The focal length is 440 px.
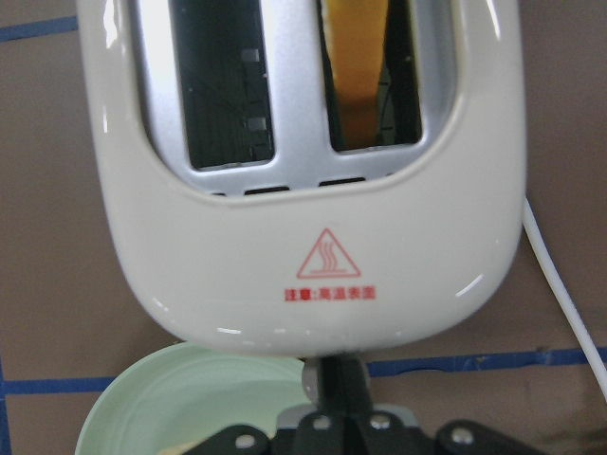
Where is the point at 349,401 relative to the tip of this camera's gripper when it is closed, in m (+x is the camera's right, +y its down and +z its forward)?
(0.001, -0.009, -0.032)

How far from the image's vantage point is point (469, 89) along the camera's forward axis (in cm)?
11.7

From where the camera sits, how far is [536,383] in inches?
10.48

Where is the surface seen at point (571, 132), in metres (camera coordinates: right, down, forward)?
(0.156, -0.055, 0.259)

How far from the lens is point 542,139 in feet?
0.857

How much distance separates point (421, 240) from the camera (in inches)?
4.68

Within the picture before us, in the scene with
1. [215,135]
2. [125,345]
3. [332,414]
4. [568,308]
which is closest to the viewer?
[332,414]

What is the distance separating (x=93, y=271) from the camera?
295 mm

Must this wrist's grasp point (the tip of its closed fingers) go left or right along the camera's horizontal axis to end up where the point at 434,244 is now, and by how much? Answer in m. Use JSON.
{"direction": "right", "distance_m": 0.023}

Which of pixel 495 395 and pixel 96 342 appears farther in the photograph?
pixel 96 342

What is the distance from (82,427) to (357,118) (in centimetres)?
29.3

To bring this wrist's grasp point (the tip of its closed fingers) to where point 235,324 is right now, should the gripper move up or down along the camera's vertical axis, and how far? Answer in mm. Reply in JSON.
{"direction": "up", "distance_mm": 31}

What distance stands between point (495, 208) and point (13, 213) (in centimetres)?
31.2

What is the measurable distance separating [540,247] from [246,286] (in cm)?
20.6

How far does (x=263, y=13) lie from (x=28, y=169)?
0.248 metres

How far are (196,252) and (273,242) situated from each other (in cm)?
2.3

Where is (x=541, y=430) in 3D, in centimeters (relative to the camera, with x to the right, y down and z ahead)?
(14.2, 12.6, 26.6)

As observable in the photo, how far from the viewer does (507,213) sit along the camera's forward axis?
119mm

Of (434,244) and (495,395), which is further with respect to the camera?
(495,395)

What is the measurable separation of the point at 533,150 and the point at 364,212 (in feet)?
0.624

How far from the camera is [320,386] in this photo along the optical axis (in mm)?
140

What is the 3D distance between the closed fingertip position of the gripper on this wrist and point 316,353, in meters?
0.040

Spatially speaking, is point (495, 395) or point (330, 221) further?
point (495, 395)

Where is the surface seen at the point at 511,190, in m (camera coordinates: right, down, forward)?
(0.055, -0.009, 0.119)

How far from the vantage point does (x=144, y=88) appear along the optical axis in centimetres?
13.0

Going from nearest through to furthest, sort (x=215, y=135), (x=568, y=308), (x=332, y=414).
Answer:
1. (x=332, y=414)
2. (x=215, y=135)
3. (x=568, y=308)

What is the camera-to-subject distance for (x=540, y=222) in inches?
10.34
